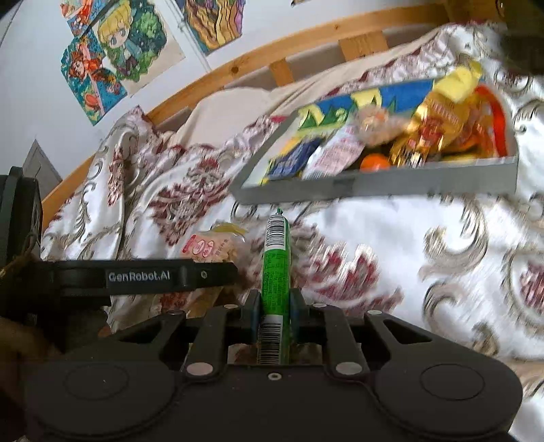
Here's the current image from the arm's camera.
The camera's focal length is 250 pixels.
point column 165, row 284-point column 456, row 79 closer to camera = point column 165, row 284
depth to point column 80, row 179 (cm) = 53.8
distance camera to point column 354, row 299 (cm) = 18.5
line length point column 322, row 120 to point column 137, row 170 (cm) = 41.9
